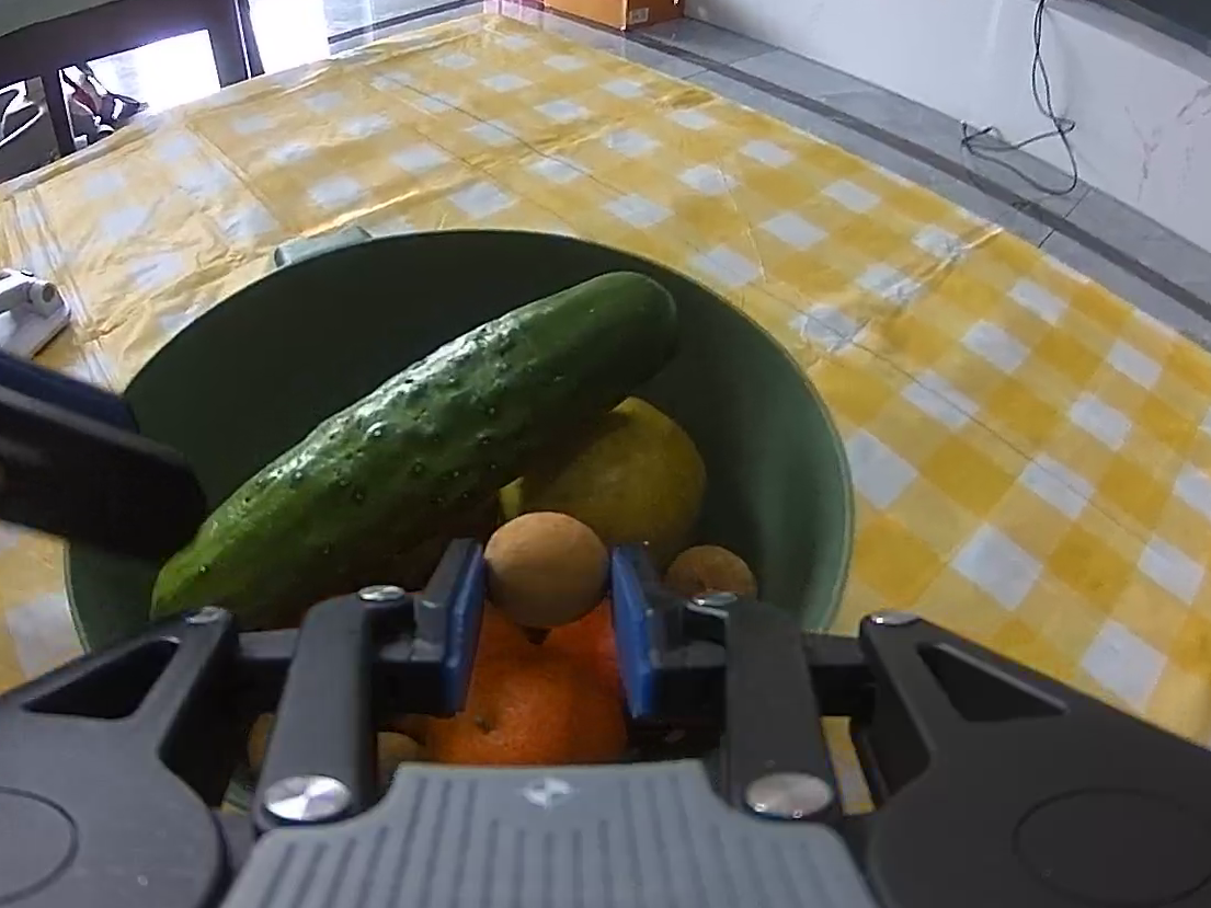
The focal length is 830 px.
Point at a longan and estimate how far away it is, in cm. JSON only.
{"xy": [545, 569], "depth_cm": 14.1}
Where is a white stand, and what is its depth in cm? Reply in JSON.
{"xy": [19, 321], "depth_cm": 35.7}
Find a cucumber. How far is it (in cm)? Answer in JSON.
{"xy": [430, 438], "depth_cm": 18.6}
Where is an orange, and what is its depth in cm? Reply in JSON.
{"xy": [530, 707], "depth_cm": 16.3}
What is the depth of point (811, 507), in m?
0.201
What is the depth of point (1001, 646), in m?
0.233
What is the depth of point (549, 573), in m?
0.141
